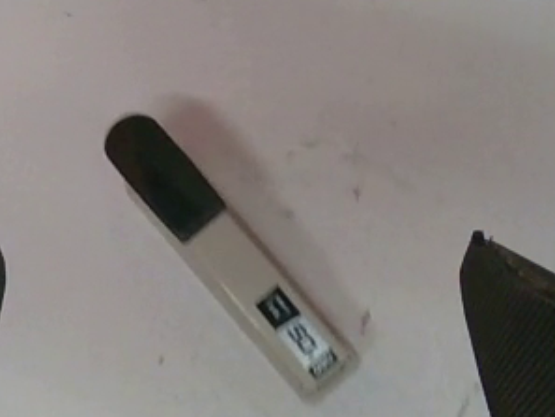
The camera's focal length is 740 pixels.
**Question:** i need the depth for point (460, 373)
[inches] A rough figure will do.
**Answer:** About 13 inches

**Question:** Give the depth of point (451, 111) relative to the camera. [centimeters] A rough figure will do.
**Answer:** About 37 centimeters

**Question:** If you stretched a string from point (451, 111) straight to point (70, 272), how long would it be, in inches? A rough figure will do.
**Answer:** About 8 inches

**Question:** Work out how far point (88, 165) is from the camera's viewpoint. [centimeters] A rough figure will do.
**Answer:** About 38 centimeters

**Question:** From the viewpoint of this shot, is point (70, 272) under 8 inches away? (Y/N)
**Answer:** N

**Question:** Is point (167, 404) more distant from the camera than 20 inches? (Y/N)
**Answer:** N

